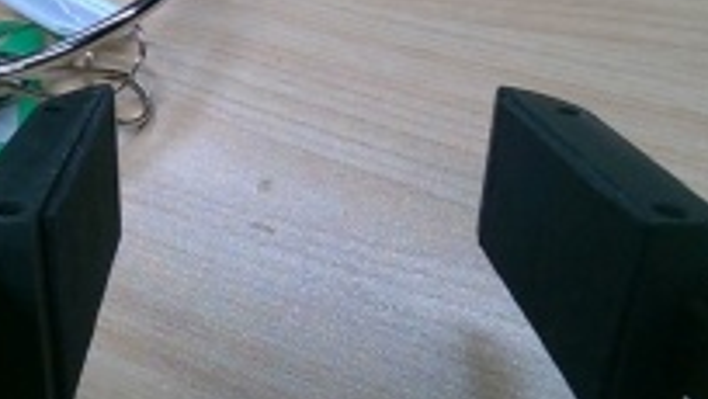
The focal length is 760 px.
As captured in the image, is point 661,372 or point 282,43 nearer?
point 661,372

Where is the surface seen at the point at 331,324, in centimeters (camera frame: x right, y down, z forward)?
(-0.4, 2.0, 12.5)

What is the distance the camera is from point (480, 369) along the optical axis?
12.0 cm

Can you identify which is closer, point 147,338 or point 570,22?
point 147,338

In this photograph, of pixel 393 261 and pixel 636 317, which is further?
pixel 393 261

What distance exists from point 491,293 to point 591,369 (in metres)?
0.046

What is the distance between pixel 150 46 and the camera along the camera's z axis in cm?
16.2

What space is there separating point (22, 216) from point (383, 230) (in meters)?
0.077

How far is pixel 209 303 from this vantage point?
5.02 inches

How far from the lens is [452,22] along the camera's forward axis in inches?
6.33

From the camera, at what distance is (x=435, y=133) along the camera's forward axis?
5.71 inches

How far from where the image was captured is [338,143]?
145mm

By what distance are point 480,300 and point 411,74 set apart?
5.0cm

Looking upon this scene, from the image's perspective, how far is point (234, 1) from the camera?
169 millimetres

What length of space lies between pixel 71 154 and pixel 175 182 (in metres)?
0.064

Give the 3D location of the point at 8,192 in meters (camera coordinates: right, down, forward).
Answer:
(-0.033, -0.001, 0.070)

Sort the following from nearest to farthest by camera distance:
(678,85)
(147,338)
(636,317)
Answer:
(636,317) < (147,338) < (678,85)

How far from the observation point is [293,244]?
13.3 centimetres

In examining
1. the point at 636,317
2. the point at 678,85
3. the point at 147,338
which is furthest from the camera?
the point at 678,85

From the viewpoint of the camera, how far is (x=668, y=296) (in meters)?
0.075

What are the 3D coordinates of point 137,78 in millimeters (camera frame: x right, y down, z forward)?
(-47, -26, 157)

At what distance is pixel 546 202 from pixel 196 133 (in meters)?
0.081
